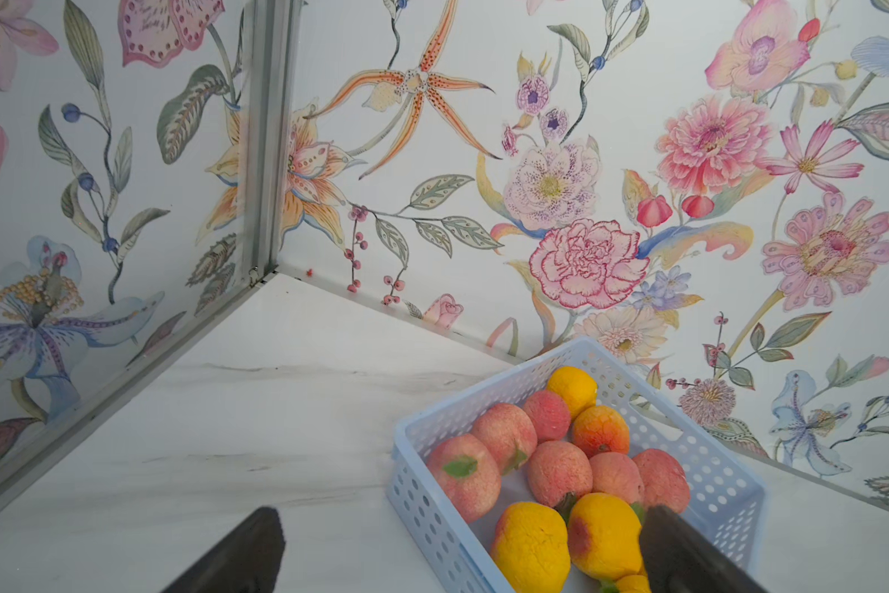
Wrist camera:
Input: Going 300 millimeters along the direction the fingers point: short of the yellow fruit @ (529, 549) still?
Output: No
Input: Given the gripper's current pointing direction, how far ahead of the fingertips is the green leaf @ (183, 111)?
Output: The green leaf @ (183, 111) is 337 millimeters ahead.
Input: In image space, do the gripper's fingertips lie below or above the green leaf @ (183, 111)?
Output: The gripper's fingertips appear below the green leaf @ (183, 111) in the frame.
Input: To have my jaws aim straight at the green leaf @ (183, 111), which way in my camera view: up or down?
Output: Up, as the camera sees it.
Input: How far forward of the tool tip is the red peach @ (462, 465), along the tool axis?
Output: Something like 161 millimeters.
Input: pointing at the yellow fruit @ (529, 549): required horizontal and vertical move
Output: I'd say 50 millimeters right and 184 millimeters down.
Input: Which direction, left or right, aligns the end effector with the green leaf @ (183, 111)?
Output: From what I can see, left.
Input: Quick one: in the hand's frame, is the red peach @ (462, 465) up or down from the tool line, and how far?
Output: The gripper should go 153 millimeters down.
